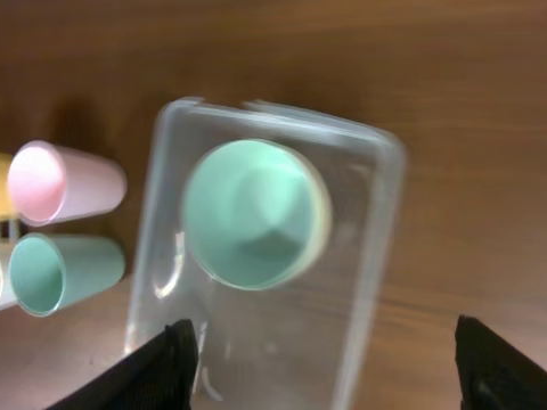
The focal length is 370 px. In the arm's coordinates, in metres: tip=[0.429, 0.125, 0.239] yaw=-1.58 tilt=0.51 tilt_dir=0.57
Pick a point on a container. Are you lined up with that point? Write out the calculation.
Container: at (282, 335)
Going straight down, the gripper lands at: (399, 242)
Error right in the image ≈ -0.114 m
Error up in the image ≈ -0.098 m
Image right, in the arm's axes = (cos(yaw), sin(yaw)) = (cos(-1.58), sin(-1.58)) = (-0.009, -1.000)
Image up, in the arm's axes = (-sin(yaw), cos(yaw)) = (1.000, -0.009)
Move = error right · image right + error up · image up = -0.114 · (-0.009, -1.000) + (-0.098) · (1.000, -0.009) = (-0.097, 0.115) m
Goal = tip + move = (0.429, 0.125) + (-0.097, 0.115) = (0.332, 0.240) m
Distance to move = √((-0.097)² + 0.115²) = 0.150 m
Lined up (within 0.02 m)? 0.150 ≥ 0.02, so no
